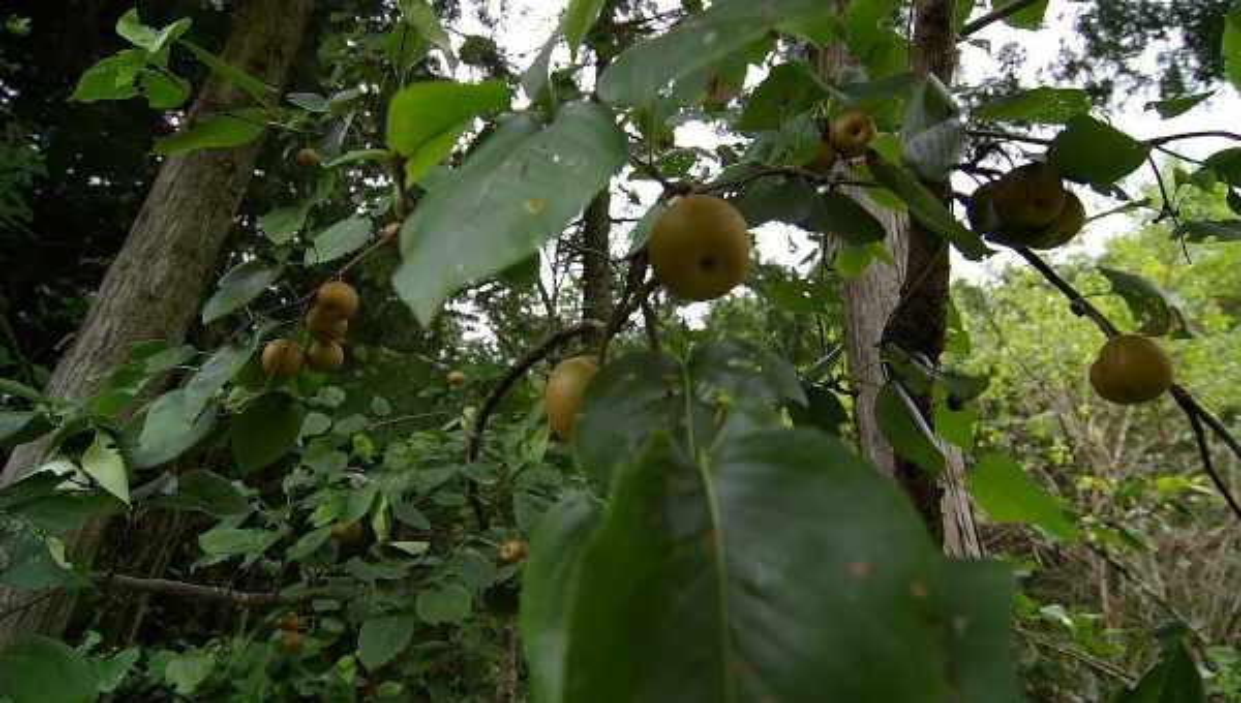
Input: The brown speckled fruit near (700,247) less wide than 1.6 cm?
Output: No
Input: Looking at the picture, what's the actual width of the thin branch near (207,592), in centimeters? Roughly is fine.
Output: Something like 1 cm.
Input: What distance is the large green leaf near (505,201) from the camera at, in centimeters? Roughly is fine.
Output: It's about 29 cm away.
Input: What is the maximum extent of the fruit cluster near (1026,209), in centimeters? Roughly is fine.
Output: That's around 5 cm.
